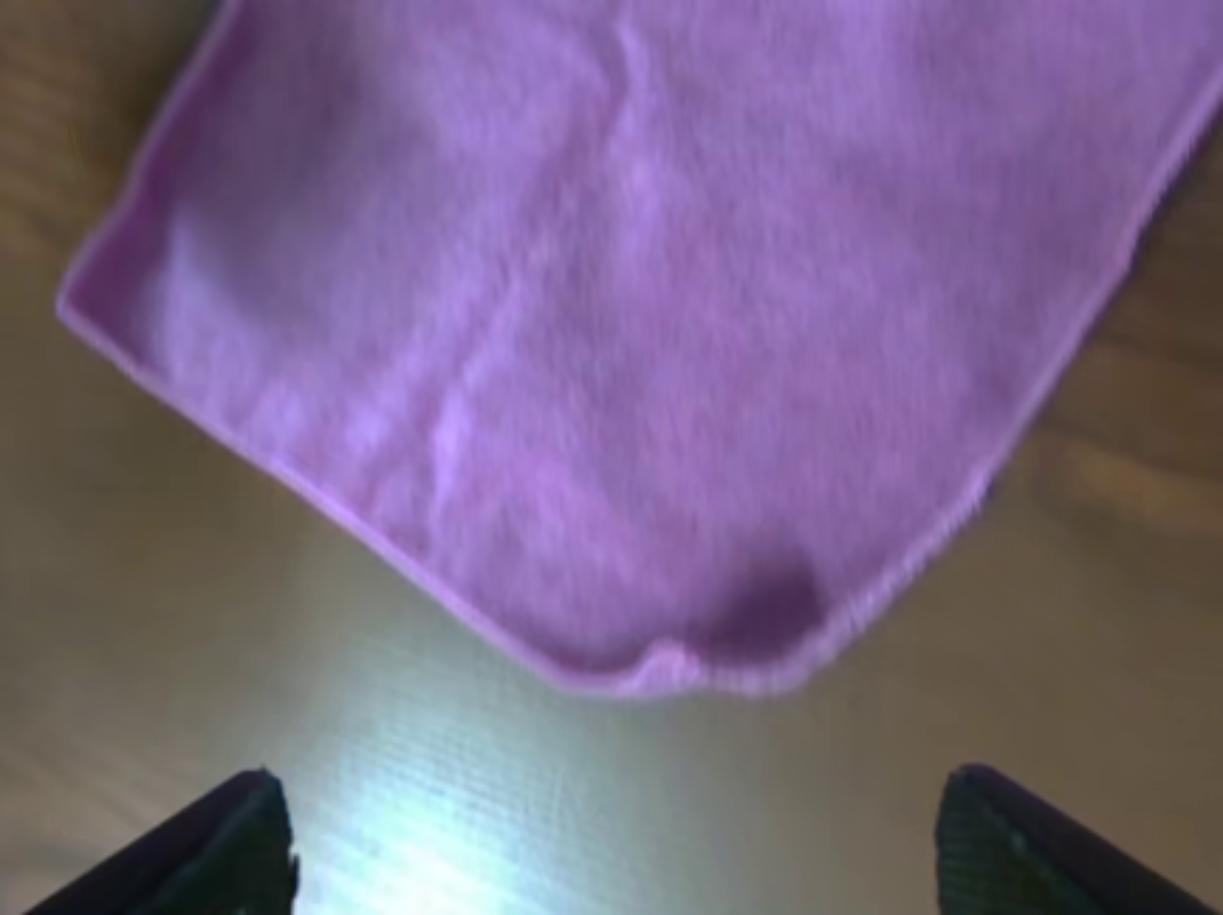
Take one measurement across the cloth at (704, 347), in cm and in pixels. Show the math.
Real size ≈ 30.0 cm
Edge pixels: (97, 347), (1074, 347)
Size in pixels = 1074 − 97 = 977 px
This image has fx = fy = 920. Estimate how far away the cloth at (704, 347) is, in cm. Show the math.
Distance from the camera = focal length × real size / size in pixels = 920 × 30.0 / 977 = 28.2 cm
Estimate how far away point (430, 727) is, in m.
0.282
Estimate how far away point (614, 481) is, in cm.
27.2
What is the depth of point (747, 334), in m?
0.266
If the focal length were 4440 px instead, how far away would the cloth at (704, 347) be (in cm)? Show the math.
Distance from the camera = focal length × real size / size in pixels = 4440 × 30.0 / 977 = 136.3 cm
